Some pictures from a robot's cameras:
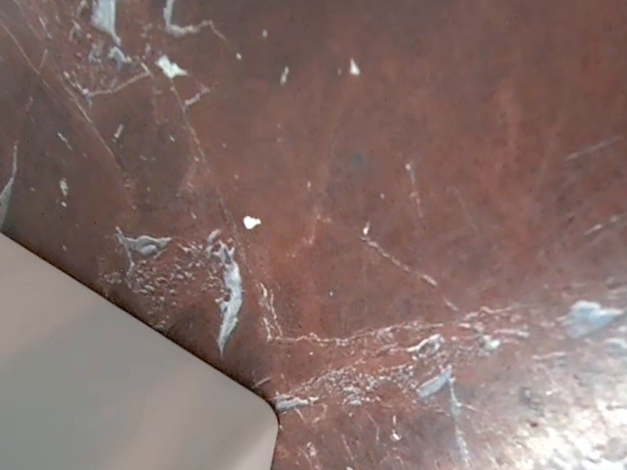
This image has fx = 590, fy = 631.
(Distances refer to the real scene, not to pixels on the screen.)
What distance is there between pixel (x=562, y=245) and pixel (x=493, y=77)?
Straight line: 0.033 m.

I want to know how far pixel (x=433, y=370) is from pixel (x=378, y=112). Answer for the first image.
Close to 0.059 m.

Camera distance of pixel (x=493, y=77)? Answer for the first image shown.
Its depth is about 0.115 m.

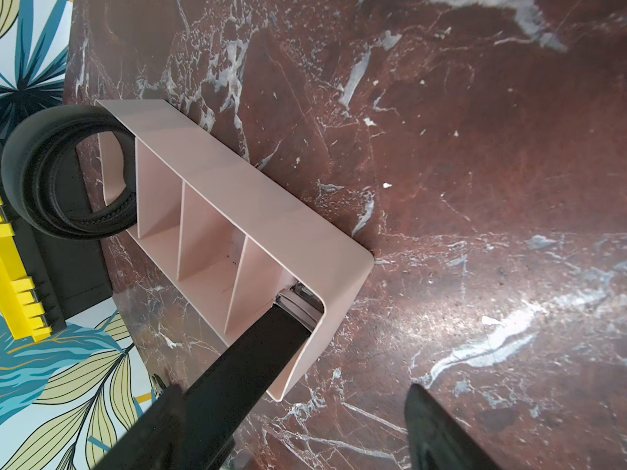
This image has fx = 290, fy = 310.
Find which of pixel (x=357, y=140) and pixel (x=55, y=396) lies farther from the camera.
Pixel (x=55, y=396) is farther.

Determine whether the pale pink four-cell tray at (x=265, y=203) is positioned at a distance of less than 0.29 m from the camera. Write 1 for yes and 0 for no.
1

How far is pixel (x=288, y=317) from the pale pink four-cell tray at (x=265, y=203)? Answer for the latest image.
I'd say 0.084 m.

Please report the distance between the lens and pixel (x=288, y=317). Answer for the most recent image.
It's about 0.222 m away.

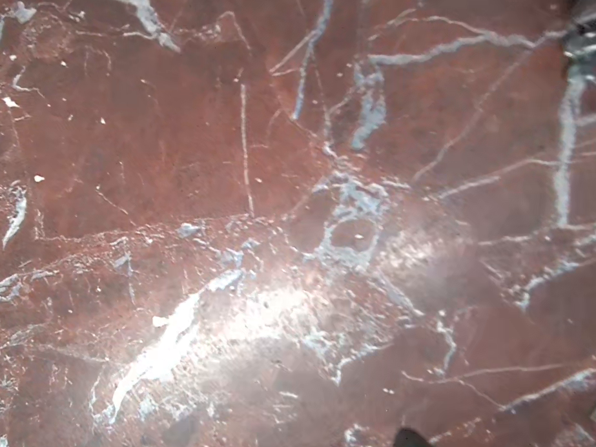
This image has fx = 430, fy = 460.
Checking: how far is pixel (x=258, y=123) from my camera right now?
0.212 m from the camera.

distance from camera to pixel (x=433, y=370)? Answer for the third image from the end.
0.144 m or so.

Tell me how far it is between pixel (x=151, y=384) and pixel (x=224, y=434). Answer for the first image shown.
Just about 0.028 m.

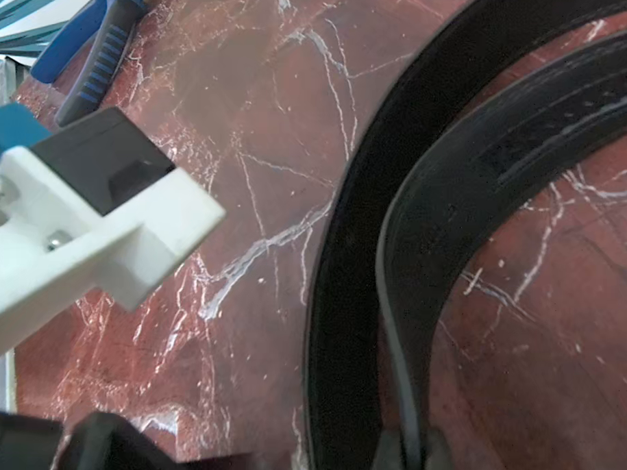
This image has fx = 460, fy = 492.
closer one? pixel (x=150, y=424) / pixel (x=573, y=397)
It's pixel (x=573, y=397).

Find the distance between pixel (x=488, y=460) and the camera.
Depth: 0.122 m.

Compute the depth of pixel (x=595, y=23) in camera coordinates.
It's roughly 0.134 m from the lens.

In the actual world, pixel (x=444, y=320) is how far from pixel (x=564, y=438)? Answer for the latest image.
roughly 0.045 m

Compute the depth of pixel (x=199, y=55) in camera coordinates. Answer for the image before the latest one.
The camera is 0.201 m from pixel (x=199, y=55).

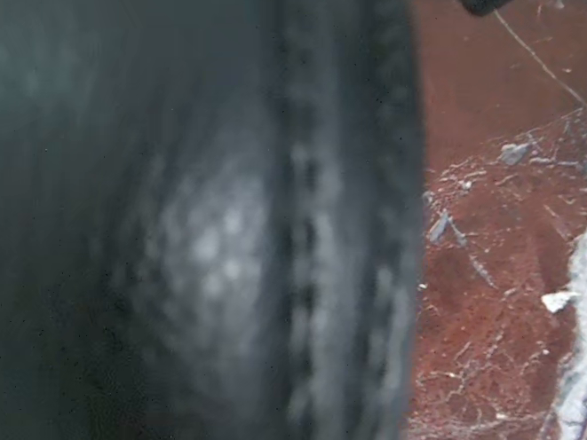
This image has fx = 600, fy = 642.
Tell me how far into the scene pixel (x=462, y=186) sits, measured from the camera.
I'd say 0.243 m.

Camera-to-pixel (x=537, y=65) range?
Roughly 0.278 m from the viewpoint.

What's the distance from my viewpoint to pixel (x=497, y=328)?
Roughly 0.217 m from the viewpoint.

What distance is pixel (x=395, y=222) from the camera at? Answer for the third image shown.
0.232 m or so.

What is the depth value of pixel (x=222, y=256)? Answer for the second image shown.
About 0.323 m.

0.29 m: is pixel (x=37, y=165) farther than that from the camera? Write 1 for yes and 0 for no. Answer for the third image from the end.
0

